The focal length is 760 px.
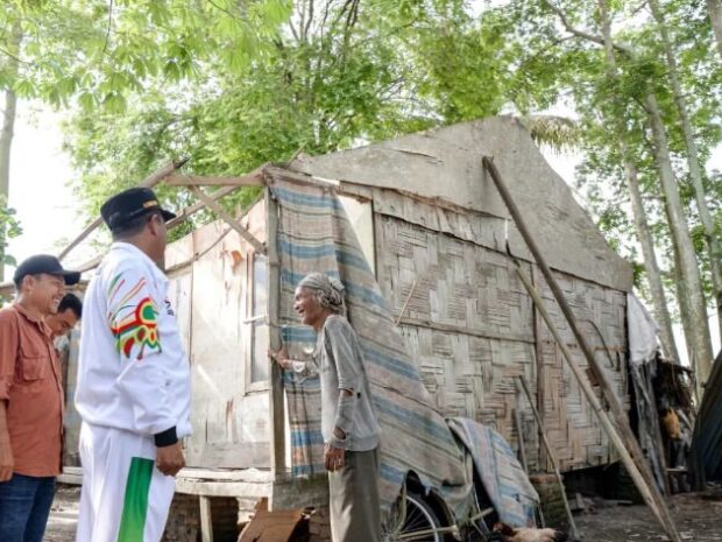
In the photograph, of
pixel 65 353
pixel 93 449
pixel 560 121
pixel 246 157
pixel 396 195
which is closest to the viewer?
pixel 93 449

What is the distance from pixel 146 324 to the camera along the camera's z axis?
2373 millimetres

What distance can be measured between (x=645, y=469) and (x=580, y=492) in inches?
76.2

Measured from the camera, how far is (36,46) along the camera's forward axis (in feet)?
17.9

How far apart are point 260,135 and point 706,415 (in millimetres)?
7549

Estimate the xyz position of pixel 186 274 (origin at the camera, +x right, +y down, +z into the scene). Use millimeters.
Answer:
(-1769, 35, 7647)

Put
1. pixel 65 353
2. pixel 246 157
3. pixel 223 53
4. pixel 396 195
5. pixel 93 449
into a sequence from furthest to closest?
pixel 246 157 → pixel 65 353 → pixel 396 195 → pixel 223 53 → pixel 93 449

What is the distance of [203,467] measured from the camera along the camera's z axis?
6652 millimetres

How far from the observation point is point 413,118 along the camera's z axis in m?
15.3

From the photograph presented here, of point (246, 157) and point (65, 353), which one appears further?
point (246, 157)

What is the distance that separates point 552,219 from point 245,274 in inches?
150

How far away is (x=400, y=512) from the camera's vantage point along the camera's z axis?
5.06 meters

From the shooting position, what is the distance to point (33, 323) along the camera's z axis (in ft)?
11.0

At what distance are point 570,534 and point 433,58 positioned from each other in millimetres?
9953

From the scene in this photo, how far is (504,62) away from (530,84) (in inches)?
28.5

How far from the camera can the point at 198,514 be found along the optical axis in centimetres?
609

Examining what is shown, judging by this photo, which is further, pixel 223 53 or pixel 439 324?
pixel 439 324

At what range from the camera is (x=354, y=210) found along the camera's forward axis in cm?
619

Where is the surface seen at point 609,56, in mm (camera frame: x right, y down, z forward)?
(4553, -3929, 14092)

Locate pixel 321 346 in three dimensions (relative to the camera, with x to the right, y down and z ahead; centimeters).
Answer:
(-22, 43, 429)

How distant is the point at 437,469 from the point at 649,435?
17.4 feet

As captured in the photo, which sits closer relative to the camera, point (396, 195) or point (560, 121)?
point (396, 195)

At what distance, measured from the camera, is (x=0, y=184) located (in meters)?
15.9
